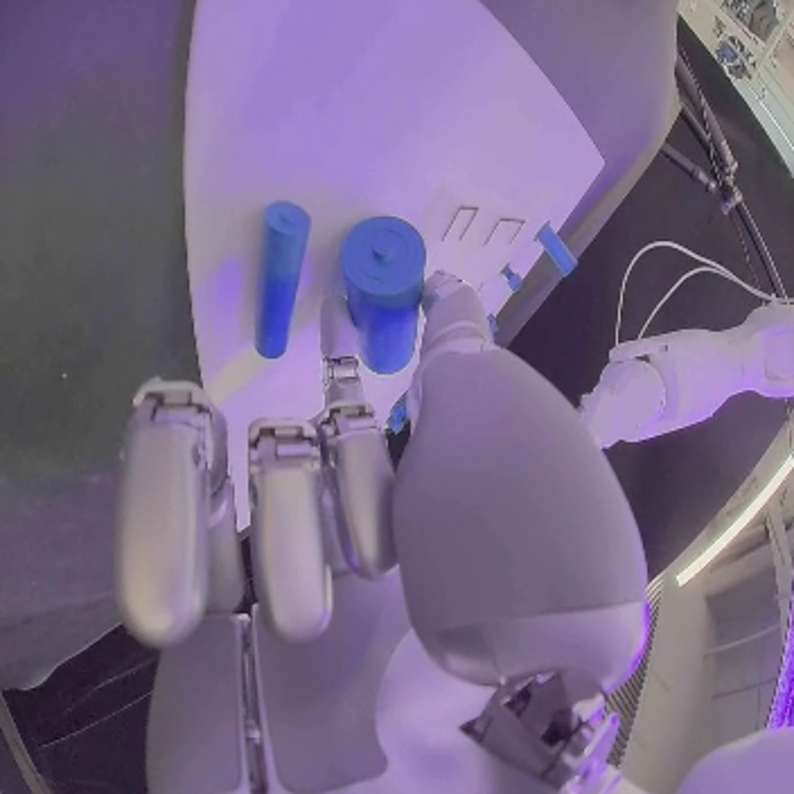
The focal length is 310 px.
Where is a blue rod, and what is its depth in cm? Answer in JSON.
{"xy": [283, 274], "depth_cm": 8.7}
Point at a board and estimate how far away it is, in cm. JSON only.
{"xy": [375, 48], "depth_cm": 6.6}
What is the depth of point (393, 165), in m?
0.10
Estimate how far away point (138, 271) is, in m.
0.07
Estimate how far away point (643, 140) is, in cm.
32.8
